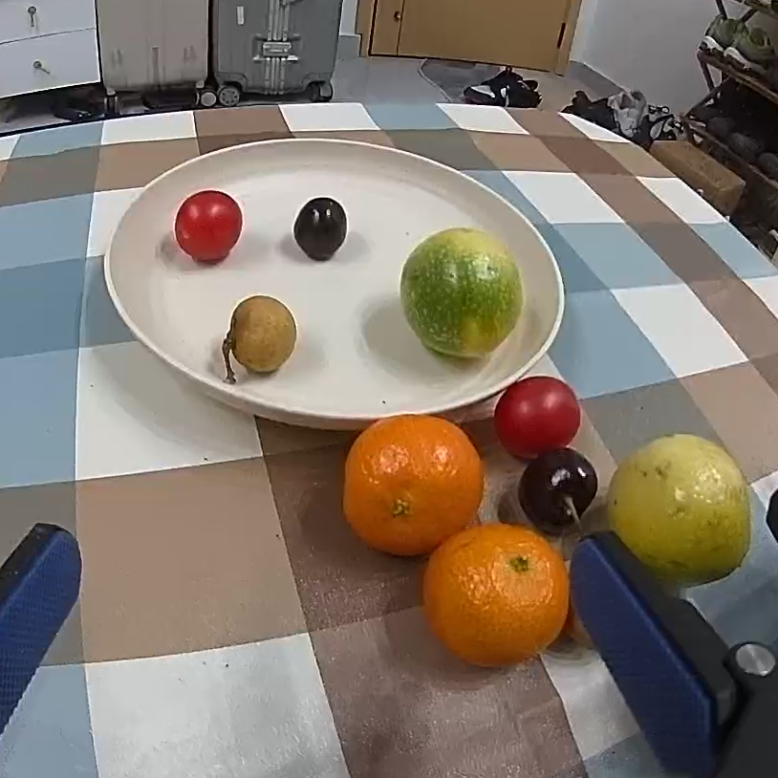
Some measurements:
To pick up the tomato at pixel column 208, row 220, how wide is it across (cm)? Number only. 2.9
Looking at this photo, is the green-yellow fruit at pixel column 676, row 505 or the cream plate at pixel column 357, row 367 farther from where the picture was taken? cream plate
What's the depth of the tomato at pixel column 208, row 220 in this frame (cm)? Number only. 25.0
